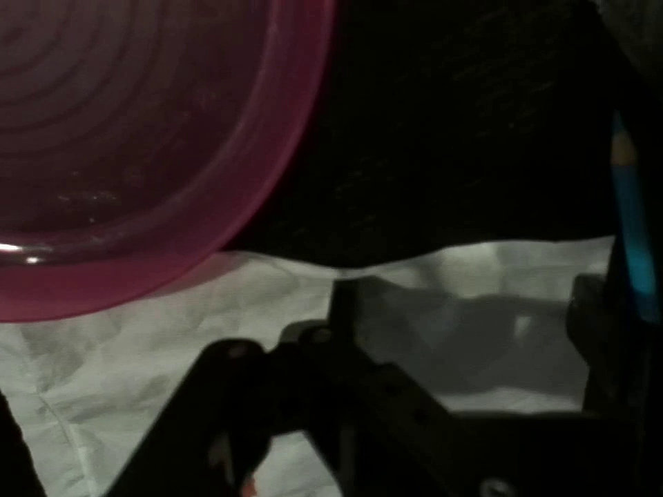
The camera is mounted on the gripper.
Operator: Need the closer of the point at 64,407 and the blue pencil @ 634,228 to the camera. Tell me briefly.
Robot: Should be the blue pencil @ 634,228.
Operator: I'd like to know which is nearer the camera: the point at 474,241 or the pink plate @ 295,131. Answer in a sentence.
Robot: The pink plate @ 295,131 is in front.
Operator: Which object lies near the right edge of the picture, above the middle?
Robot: It is a blue pencil.
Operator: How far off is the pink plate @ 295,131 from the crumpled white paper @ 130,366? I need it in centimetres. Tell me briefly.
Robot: Just about 10.4 centimetres.
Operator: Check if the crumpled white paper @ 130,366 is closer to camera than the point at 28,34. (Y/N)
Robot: N
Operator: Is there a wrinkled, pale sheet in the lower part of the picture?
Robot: Yes, there is.
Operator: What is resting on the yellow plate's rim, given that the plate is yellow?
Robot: The plate is pink, not yellow.
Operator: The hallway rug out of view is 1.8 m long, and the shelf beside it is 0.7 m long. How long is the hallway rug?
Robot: The hallway rug is 1.8 m long.
